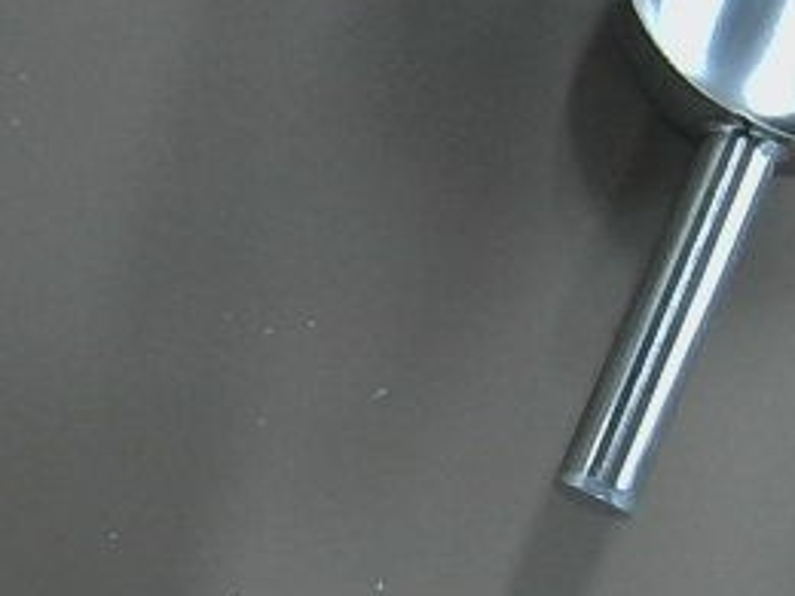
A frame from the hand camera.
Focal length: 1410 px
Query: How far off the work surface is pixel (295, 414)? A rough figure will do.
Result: 0.00 m.
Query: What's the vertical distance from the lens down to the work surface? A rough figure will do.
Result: 0.37 m.
